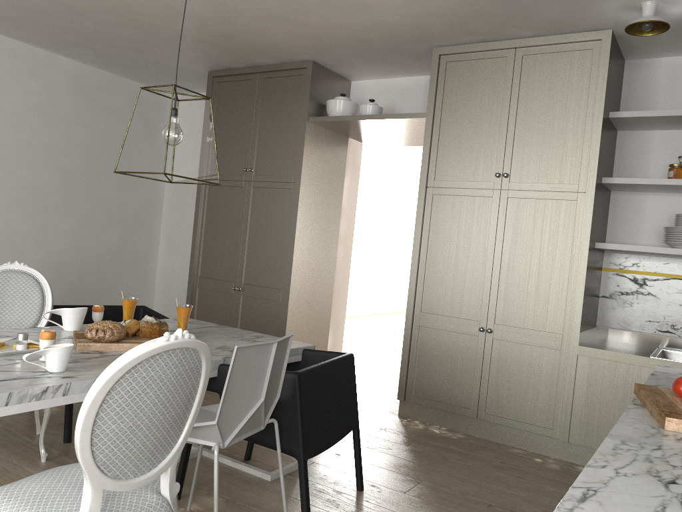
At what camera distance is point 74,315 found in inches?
98.6

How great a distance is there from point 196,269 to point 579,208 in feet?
9.77

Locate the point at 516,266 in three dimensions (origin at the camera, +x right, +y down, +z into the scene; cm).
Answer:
(103, 6, 345)

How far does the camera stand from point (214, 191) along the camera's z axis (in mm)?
4777

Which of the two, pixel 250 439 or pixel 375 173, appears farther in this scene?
pixel 375 173

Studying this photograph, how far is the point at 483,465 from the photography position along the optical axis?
10.1ft

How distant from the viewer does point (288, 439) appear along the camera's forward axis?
83.9 inches

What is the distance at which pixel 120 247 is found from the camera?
17.9ft

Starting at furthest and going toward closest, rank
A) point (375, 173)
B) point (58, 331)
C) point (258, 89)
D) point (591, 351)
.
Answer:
point (375, 173) > point (258, 89) > point (591, 351) > point (58, 331)

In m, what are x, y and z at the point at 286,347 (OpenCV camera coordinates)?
(-0.19, 0.32, 2.06)

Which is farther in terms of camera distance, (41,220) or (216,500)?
(41,220)

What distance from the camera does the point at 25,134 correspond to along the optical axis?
464 cm

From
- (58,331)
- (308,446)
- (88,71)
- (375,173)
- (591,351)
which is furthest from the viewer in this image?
(375,173)

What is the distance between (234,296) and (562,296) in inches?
96.4

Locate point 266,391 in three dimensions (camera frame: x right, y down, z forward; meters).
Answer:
(-0.24, 0.43, 1.89)

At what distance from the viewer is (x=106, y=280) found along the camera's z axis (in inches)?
212

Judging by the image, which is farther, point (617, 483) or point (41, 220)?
point (41, 220)

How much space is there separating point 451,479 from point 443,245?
1.43 m

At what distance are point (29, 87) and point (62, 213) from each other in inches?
40.3

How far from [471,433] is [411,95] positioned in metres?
2.44

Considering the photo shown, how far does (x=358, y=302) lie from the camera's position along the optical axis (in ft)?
30.3

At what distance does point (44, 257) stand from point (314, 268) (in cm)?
226

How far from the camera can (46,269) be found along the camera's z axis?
4.89m
